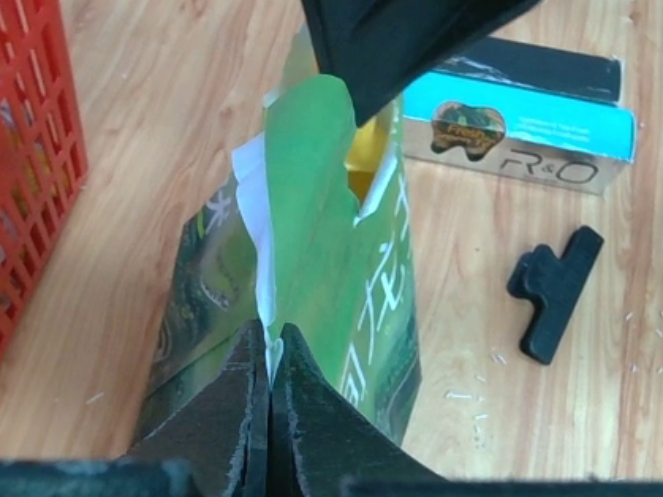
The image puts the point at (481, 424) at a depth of 426 mm.
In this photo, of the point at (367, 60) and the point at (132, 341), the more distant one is the point at (132, 341).
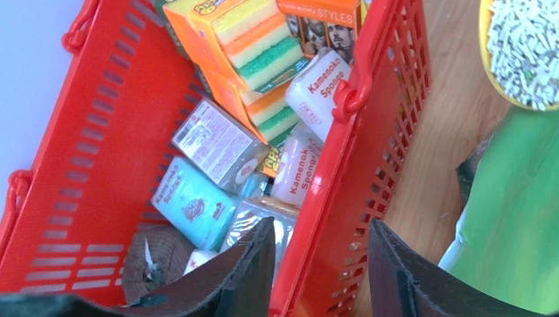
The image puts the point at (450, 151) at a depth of 420 mm.
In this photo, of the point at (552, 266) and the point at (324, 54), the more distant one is the point at (324, 54).
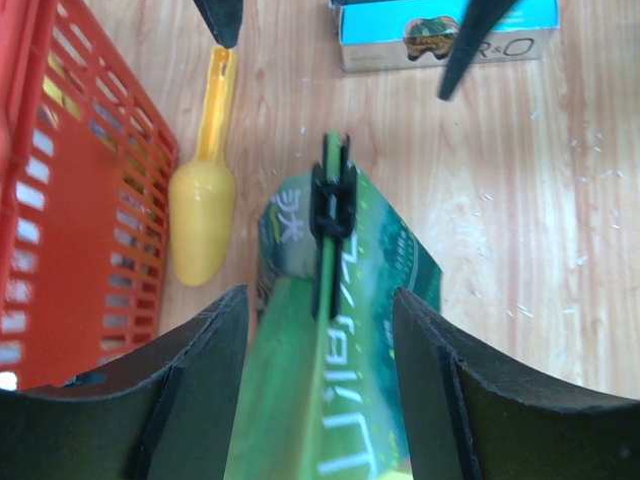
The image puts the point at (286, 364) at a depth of 237 mm.
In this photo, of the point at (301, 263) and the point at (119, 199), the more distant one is the point at (119, 199).
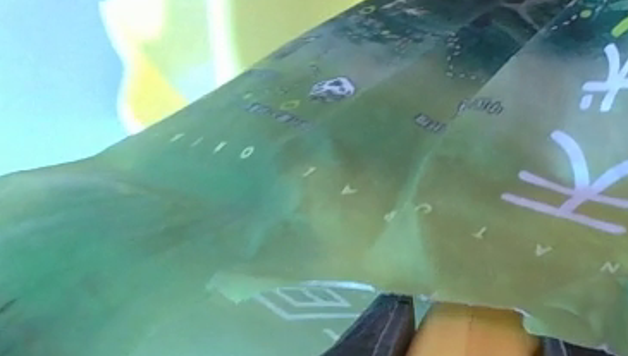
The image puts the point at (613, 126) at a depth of 154 mm.
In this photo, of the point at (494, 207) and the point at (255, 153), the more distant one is the point at (255, 153).
